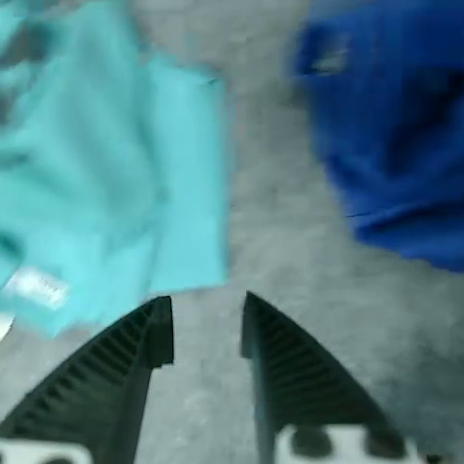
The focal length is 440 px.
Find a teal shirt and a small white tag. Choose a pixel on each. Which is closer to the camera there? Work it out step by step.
Teal shirt: pixel (54, 174), depth ≈ 21.3 cm
Small white tag: pixel (33, 288), depth ≈ 25.4 cm
Compare the depths: 21.3 < 25.4
Closer: teal shirt
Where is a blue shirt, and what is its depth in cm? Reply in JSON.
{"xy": [414, 126], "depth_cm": 20.6}
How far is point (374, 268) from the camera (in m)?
0.232
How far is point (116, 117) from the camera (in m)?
0.211
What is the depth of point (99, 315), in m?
0.247
